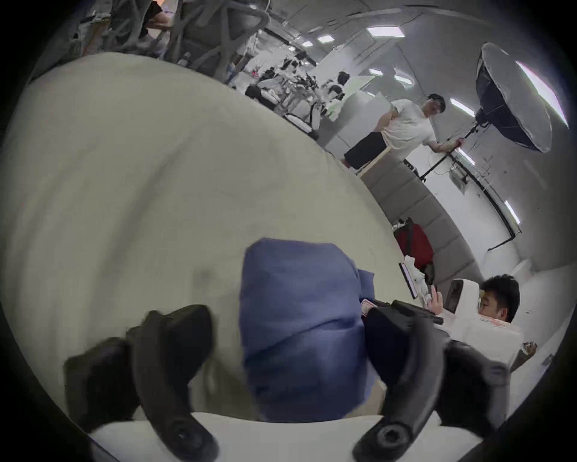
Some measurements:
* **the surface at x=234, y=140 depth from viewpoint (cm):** 28.9
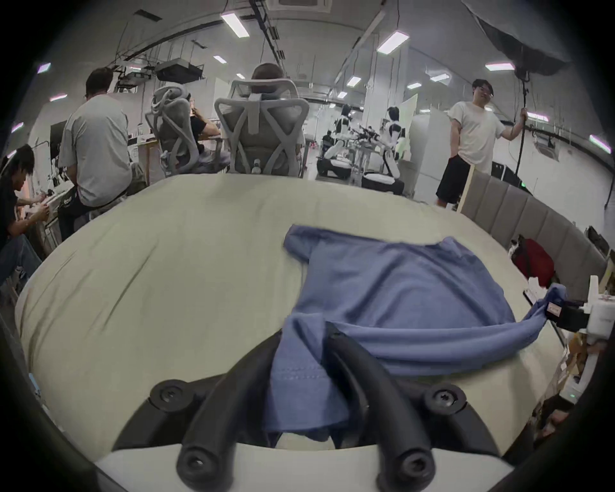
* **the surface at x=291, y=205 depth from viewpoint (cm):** 59.5
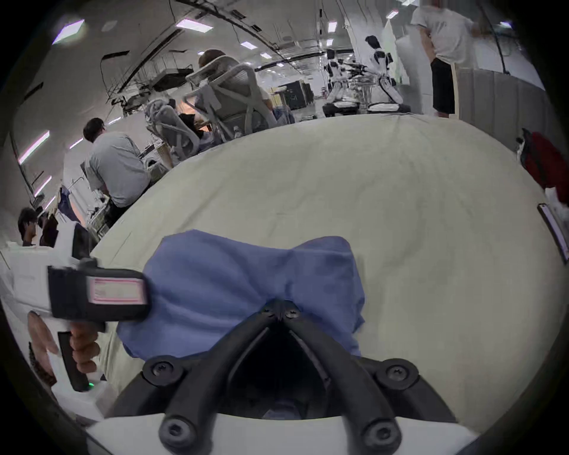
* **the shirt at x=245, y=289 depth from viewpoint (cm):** 14.3
